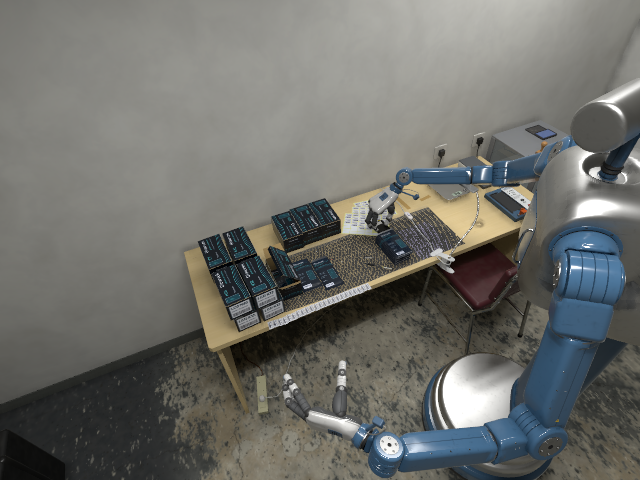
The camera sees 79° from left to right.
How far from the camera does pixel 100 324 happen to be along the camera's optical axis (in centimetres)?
210.9

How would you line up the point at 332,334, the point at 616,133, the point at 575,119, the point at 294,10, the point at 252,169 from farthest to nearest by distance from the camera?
the point at 332,334 > the point at 252,169 > the point at 294,10 > the point at 575,119 > the point at 616,133

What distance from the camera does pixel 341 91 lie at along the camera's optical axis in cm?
180.7

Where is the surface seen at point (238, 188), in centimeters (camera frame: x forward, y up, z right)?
(191.5, 25.4, -40.1)

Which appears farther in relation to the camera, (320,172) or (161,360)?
(161,360)

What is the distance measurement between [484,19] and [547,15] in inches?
16.54

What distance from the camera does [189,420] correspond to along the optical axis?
213.5 cm

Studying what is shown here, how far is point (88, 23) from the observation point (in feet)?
4.18

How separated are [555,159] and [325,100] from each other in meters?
1.05

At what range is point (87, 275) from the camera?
6.168 feet

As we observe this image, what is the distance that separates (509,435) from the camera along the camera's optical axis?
1.01 meters

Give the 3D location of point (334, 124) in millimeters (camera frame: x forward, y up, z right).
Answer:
(1906, 566, 71)

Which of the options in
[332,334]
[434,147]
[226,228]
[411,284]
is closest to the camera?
[226,228]

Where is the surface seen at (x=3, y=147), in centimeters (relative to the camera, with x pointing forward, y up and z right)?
(139.9, 33.3, -113.9)

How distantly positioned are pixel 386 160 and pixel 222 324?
1.25m

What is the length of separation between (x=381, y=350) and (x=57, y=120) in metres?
1.98

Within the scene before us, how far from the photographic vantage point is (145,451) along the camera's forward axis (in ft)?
6.67

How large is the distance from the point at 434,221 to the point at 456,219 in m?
0.12

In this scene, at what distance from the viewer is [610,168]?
0.92 metres

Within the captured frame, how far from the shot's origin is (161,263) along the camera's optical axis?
2.02 m

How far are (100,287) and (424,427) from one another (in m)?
1.78

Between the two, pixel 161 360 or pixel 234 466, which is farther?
pixel 161 360

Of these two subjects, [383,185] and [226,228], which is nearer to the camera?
[226,228]
